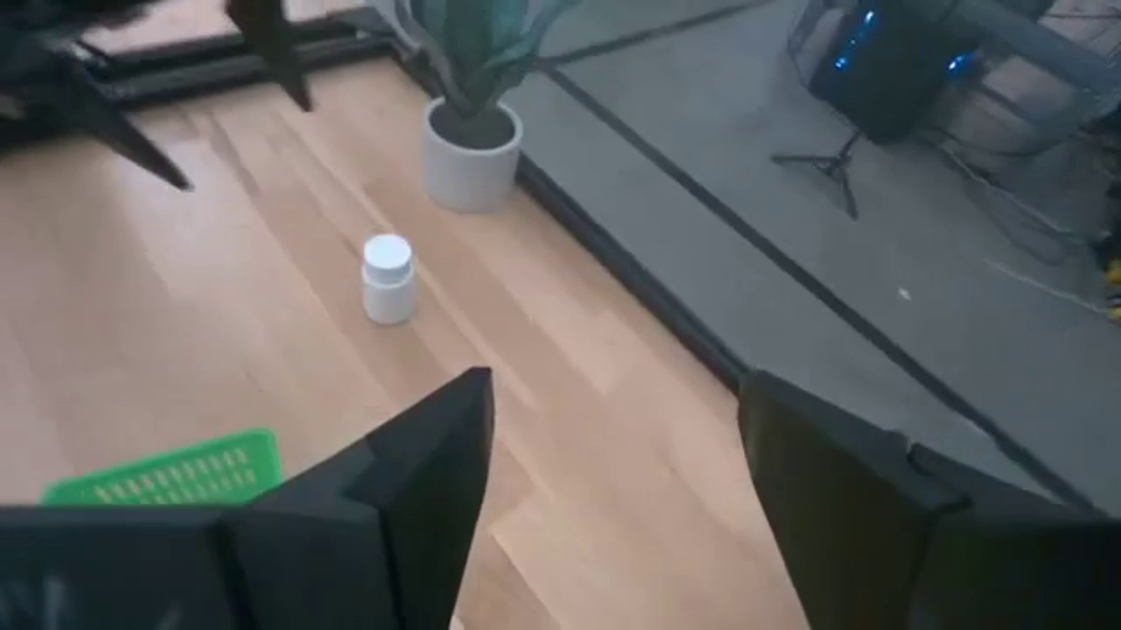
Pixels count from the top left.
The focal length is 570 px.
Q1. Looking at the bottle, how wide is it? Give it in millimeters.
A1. Around 37 mm.

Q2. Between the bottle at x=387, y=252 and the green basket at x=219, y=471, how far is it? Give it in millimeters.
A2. Around 185 mm.

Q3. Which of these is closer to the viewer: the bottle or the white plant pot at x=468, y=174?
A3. The bottle.

